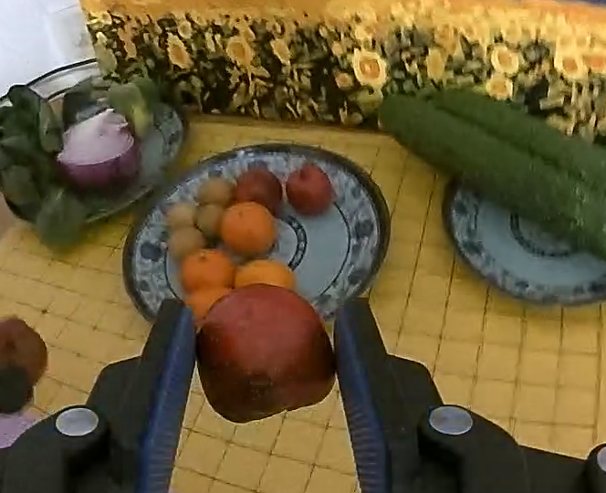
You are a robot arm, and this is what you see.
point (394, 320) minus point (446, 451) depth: 25 centimetres.
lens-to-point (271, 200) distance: 37 centimetres.
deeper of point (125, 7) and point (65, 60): Point (65, 60).
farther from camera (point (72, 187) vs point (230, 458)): Point (72, 187).
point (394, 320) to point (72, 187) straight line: 25 centimetres.
